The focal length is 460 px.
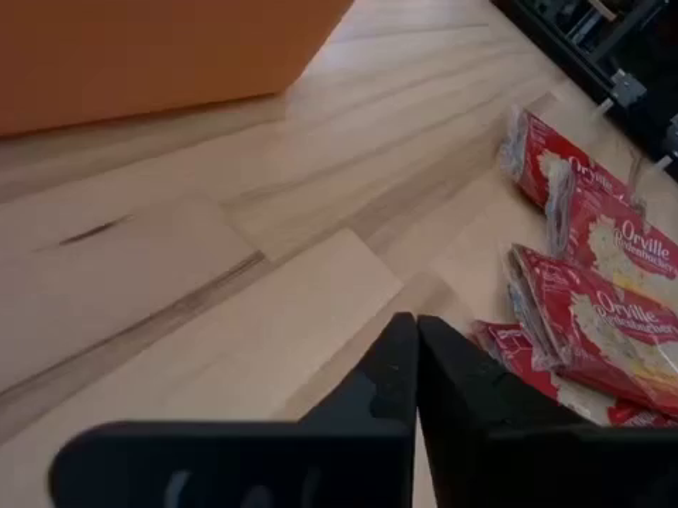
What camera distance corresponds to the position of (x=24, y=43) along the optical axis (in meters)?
0.144

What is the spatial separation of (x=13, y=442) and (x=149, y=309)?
0.052m

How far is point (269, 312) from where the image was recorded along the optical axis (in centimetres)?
18.6

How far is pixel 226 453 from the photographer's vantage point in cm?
3.5

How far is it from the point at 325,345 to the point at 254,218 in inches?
2.61

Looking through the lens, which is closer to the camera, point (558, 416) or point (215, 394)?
point (558, 416)

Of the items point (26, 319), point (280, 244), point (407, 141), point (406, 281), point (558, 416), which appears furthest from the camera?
point (407, 141)

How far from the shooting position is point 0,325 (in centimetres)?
14.2

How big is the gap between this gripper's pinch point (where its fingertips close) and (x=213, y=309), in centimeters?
9.5

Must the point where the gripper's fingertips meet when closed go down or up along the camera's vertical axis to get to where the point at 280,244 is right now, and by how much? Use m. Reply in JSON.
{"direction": "up", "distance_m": 0.024}

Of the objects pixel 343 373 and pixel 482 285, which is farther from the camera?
pixel 482 285

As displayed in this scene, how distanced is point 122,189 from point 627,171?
53.5cm

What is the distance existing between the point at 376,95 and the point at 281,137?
0.354ft

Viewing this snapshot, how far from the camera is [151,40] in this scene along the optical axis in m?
0.171

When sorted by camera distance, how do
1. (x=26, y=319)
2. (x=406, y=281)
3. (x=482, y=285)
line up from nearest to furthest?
(x=26, y=319), (x=406, y=281), (x=482, y=285)

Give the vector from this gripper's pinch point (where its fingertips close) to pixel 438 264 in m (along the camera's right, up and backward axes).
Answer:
(0.036, 0.014, -0.144)

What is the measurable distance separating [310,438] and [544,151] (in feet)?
1.274

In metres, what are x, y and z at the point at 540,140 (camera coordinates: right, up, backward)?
(0.172, 0.097, -0.377)

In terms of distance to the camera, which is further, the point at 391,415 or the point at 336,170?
the point at 336,170

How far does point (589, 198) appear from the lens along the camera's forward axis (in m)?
0.339

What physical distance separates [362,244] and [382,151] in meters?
0.084

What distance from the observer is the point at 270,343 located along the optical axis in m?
0.178

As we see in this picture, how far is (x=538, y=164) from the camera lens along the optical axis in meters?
0.354

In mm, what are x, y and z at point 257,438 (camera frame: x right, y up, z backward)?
(-6, -14, -35)

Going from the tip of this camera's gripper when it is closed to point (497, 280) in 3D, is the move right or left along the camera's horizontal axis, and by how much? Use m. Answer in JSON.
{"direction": "right", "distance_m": 0.077}

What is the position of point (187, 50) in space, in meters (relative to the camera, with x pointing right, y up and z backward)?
(-0.059, 0.081, -0.186)

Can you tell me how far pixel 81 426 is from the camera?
0.136m
